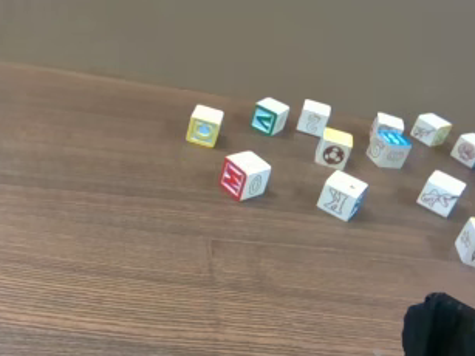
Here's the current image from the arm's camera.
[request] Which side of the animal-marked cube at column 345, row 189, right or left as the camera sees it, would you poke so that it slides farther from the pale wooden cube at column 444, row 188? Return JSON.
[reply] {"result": "right"}
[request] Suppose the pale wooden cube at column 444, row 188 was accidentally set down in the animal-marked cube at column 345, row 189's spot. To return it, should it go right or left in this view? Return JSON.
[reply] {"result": "right"}
